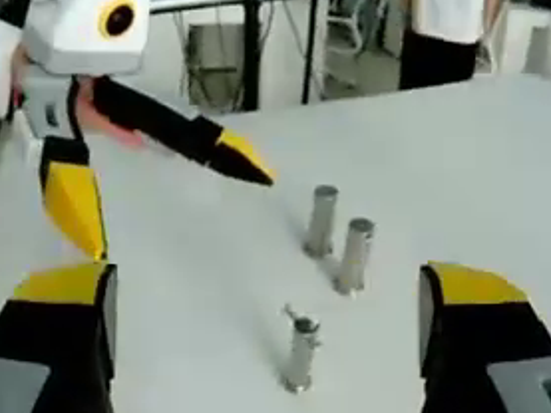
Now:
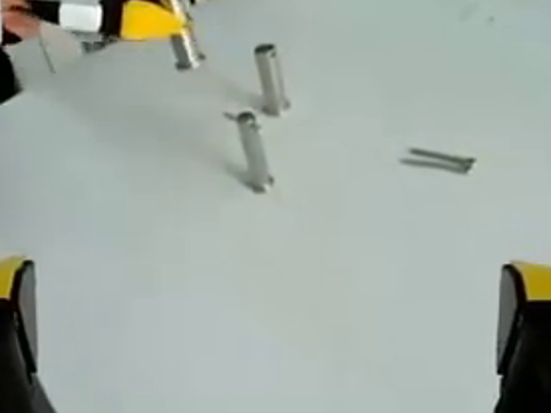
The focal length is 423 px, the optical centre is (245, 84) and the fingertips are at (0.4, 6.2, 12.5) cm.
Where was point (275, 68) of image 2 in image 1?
[364, 249]
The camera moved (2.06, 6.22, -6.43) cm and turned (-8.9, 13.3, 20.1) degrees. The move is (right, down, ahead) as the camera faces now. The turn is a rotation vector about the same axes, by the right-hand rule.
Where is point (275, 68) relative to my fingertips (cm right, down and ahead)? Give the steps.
In image 1: (364, 249)
Lens distortion: too large to triangulate
Depth by eye ~ 36.8 cm
Right of the camera = (x - centre x) * depth / focal length = (275 - 245) * 36.8 / 423 = 2.6 cm
Down from the camera = (y - centre y) * depth / focal length = (68 - 84) * 36.8 / 423 = -1.4 cm
From the fingertips = (right, down, depth) - fingertips = (2.6, -1.4, 36.8) - (0.4, 6.2, 12.5) = (2.2, -7.6, 24.3) cm
Between the fingers? no
